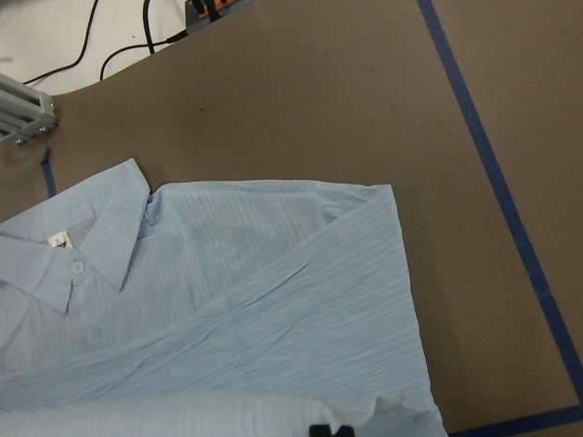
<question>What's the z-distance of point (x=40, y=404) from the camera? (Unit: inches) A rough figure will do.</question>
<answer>17 inches</answer>
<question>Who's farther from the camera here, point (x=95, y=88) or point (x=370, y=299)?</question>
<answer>point (x=95, y=88)</answer>
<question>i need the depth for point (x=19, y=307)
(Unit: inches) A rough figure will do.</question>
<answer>18 inches</answer>
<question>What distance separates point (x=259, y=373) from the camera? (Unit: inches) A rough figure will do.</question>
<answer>14 inches</answer>
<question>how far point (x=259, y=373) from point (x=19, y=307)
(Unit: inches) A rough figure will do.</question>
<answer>11 inches</answer>
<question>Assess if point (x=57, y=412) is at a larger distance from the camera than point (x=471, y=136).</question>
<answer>no</answer>
